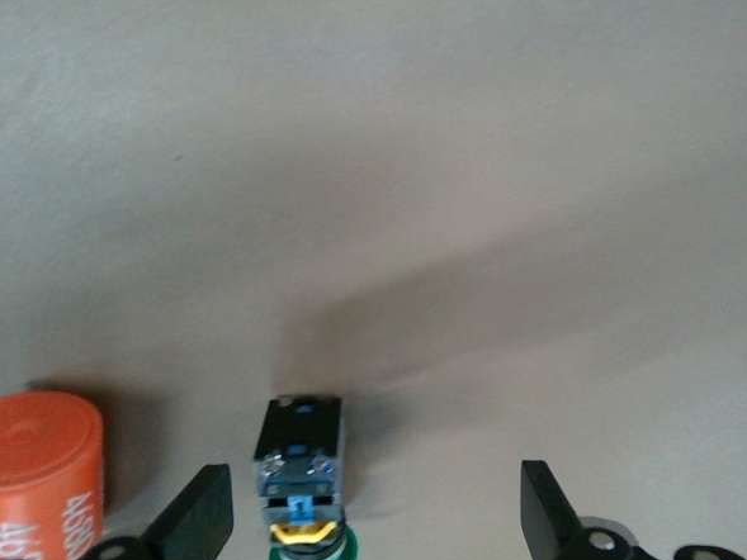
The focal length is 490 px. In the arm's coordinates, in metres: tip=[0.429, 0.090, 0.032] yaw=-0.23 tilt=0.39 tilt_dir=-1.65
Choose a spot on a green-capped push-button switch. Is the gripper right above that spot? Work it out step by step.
Green-capped push-button switch: at (299, 454)
Going straight down, the gripper lands at: (377, 393)
Offset right in the image ≈ -0.027 m
Offset up in the image ≈ -0.001 m
Image right, in the arm's axes = (cos(yaw), sin(yaw)) = (cos(-0.23), sin(-0.23)) = (0.974, -0.228)
Image up, in the arm's axes = (-sin(yaw), cos(yaw)) = (0.228, 0.974)
Move = offset right * image right + offset up * image up = -0.027 * (0.974, -0.228) + (-0.001) * (0.228, 0.974) = (-0.027, 0.005) m
New position = tip + move = (0.429, 0.090) + (-0.027, 0.005) = (0.402, 0.095) m
Length of the move = sqrt((-0.027)^2 + 0.005^2) = 0.027 m
Lined up (within 0.02 m)? 0.027 >= 0.02, so no
